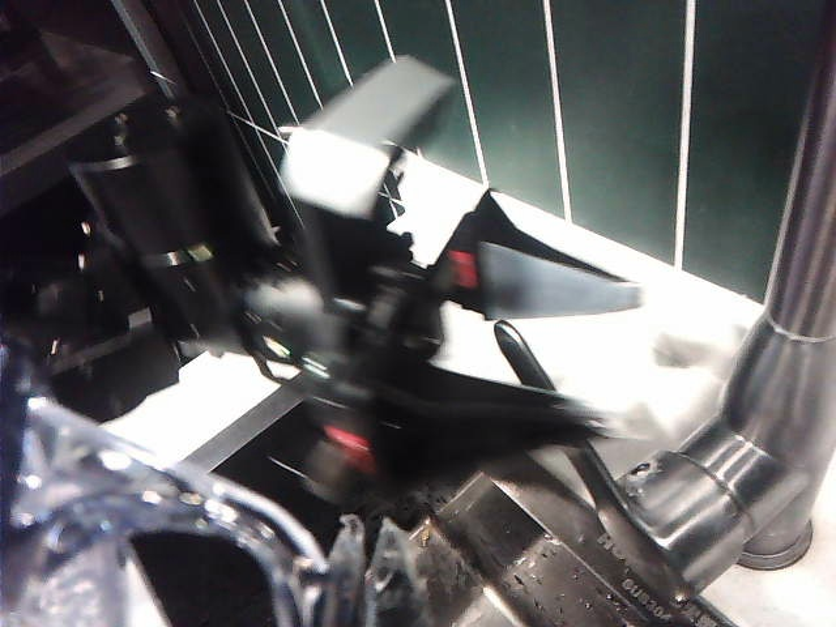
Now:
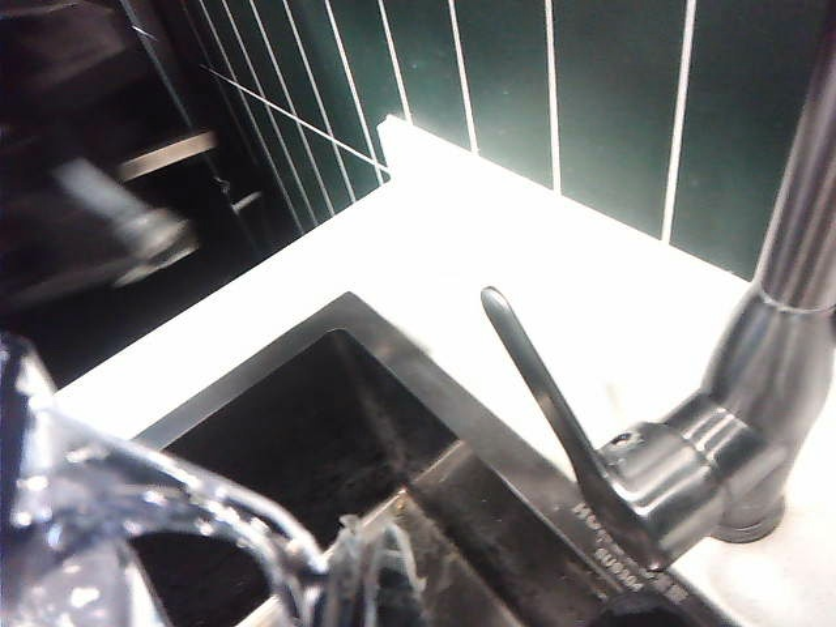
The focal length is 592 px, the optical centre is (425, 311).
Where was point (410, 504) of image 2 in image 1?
[436, 535]
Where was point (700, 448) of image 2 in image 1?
[720, 477]
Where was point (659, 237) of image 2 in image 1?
[671, 263]
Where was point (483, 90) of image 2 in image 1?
[492, 126]
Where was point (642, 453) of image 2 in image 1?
[661, 484]
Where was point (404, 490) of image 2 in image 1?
[428, 521]
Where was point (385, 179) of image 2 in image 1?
[400, 212]
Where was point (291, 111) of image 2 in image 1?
hidden
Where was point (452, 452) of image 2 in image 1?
[473, 483]
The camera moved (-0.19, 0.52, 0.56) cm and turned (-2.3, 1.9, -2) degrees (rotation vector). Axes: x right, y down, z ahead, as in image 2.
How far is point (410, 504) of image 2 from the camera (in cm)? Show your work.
In image 1: (436, 535)
Lens distortion: small
Corrected for the turn = (436, 535) rotated by (2.3, -1.9, 2) degrees = (409, 508)
Disparity in y = 508 - 504 = 4 px, too small to triangulate
Depth: about 52.1 cm
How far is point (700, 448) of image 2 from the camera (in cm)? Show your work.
In image 1: (720, 477)
Lens distortion: small
Corrected for the turn = (720, 477) rotated by (2.3, -1.9, 2) degrees = (688, 459)
Disparity in x = 688 - 700 = -12 px
Pixels from centre = 688 - 425 = 263 px
Depth = (focal length * move right - pixels from centre * move ahead) / disparity = (592 * (-0.19) - 263 * 0.56) / (-12) = (-112.48 - 147.28) / (-12) = -259.76 / (-12) = 21.6 cm
